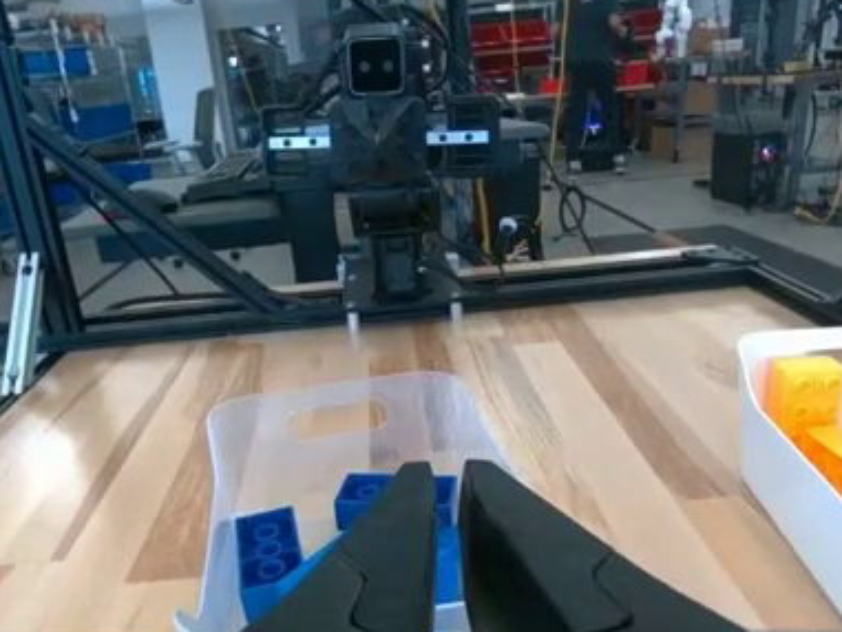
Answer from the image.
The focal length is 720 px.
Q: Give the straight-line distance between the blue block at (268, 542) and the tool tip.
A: 26.7cm
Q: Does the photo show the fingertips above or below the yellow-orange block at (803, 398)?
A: below
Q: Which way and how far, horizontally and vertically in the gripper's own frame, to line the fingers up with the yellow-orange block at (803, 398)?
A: right 21.4cm; down 9.1cm
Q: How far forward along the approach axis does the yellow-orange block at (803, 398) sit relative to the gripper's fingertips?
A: 25.2cm
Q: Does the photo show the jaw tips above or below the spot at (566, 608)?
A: above
